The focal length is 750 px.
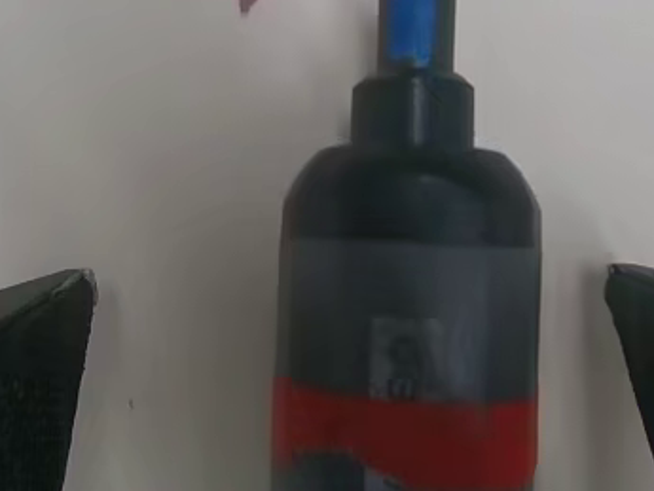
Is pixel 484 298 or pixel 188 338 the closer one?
pixel 484 298

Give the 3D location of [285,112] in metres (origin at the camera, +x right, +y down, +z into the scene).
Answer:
(-0.006, -0.019, 0.106)

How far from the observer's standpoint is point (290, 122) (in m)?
0.106

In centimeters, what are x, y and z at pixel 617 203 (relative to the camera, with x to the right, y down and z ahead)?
(4.0, -0.6, 10.4)

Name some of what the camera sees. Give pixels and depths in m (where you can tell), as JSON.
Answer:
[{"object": "screwdriver", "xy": [410, 393], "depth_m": 0.082}, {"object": "red band", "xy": [406, 435]}]

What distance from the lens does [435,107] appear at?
88 mm

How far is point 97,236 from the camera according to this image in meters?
0.106

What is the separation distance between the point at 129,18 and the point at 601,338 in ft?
0.265

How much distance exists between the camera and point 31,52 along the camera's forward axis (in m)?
0.108

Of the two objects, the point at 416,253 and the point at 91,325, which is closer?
the point at 416,253

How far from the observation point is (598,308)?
0.105 meters

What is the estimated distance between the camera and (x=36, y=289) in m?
0.087

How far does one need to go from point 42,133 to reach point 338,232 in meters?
0.050

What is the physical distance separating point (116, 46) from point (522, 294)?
6.6 cm

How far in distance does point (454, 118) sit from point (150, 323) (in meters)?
0.051

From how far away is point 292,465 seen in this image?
8.8cm

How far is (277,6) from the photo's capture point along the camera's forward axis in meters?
0.106
